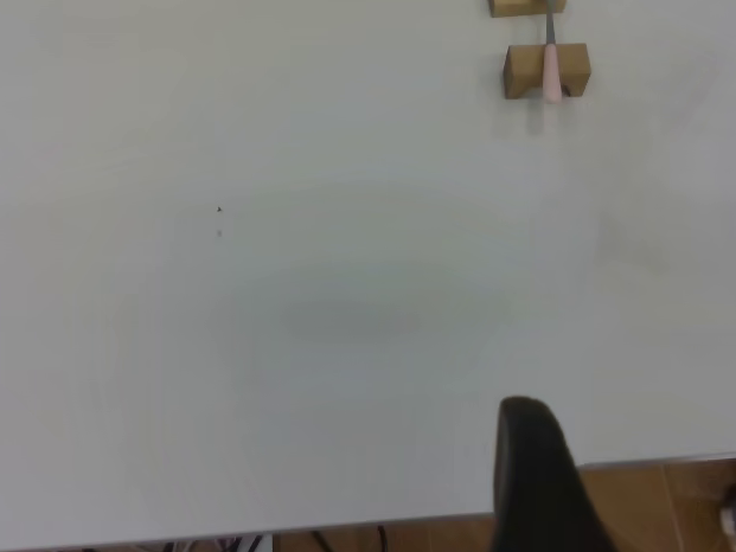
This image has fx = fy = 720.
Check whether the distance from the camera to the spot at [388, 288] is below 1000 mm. yes
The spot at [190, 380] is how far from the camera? 49 cm
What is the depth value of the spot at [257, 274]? 52 cm
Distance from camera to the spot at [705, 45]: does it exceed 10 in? yes
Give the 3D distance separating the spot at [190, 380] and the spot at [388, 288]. 15 cm
